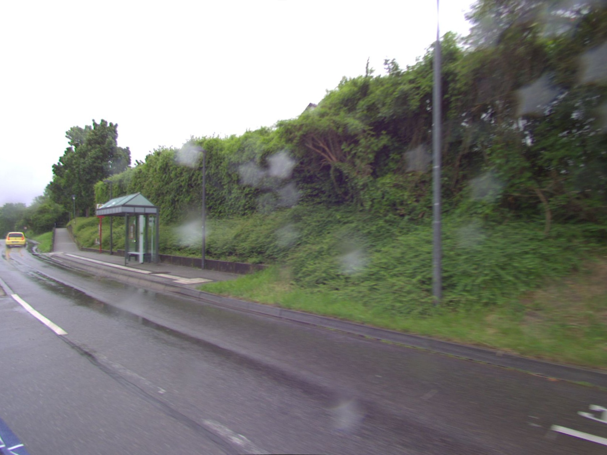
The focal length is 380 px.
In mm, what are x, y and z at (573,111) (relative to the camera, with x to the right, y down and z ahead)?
(5301, -2222, 7737)

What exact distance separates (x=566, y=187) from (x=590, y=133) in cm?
100

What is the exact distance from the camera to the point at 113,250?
23670 millimetres

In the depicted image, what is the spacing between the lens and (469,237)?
7337 mm

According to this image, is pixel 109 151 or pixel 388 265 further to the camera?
pixel 109 151

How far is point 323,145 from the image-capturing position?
10.9 m

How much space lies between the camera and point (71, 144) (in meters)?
47.9

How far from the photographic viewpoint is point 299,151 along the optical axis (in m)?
13.3

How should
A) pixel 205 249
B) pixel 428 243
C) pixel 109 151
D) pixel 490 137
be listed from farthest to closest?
pixel 109 151 → pixel 205 249 → pixel 490 137 → pixel 428 243

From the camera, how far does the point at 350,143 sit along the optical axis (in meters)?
10.4

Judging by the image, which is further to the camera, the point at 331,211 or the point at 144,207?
the point at 144,207

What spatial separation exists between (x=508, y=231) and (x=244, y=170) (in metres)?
10.8

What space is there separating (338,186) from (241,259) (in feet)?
13.7

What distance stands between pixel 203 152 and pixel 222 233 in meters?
4.94

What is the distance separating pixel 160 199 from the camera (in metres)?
21.8

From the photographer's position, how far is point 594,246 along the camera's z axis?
676 cm

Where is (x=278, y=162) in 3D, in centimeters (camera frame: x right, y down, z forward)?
(-94, -236, 1407)

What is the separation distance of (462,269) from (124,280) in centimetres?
1125

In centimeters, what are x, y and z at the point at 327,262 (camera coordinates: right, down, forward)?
(55, 78, 878)

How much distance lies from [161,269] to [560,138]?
42.2ft

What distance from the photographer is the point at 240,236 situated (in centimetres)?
1343

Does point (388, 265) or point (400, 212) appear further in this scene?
point (400, 212)

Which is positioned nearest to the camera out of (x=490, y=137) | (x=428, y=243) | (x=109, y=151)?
(x=428, y=243)
